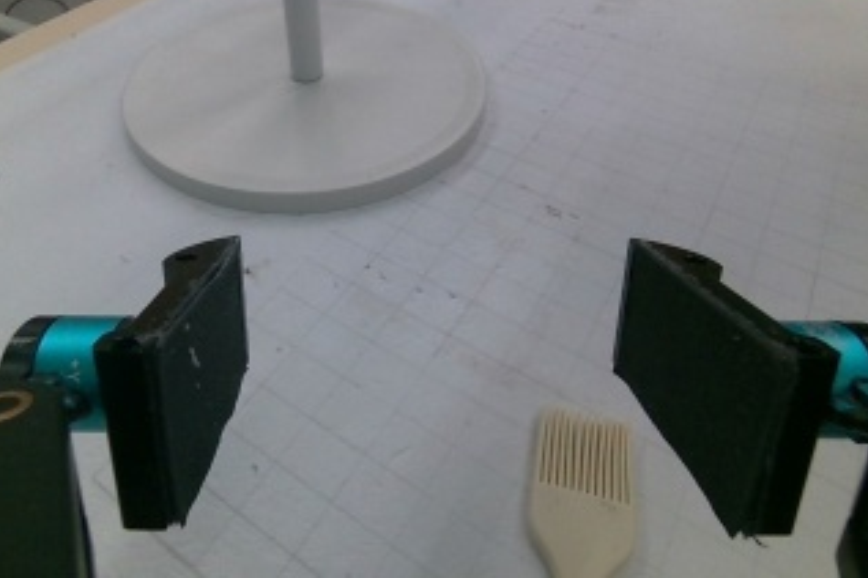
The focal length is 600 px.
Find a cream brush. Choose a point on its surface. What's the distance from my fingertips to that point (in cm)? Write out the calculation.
Where the fingertips would meet: at (425, 287), depth ≈ 11.4 cm
Cream brush: at (579, 483), depth ≈ 19.0 cm
Ahead = object depth − fingertip depth = 19.0 − 11.4 = 7.6 cm
Right of the fingertips ≈ 5.6 cm
Down from the fingertips ≈ 6.8 cm
Distance = √(ahead² + right² + down²) = √(7.6² + 5.6² + 6.8²) = 11.6 cm
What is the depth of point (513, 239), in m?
0.273
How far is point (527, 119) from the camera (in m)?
0.338
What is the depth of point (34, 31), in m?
0.414
